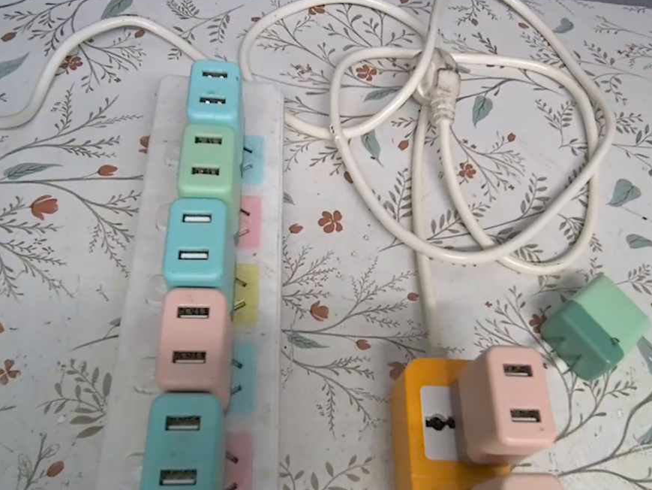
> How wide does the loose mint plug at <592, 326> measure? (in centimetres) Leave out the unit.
5.0
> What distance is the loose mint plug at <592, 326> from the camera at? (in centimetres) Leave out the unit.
28.4
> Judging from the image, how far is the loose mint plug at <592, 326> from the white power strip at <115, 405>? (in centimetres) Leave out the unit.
25.2
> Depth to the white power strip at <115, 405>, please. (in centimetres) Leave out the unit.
22.9
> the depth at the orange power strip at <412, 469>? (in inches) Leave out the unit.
9.2
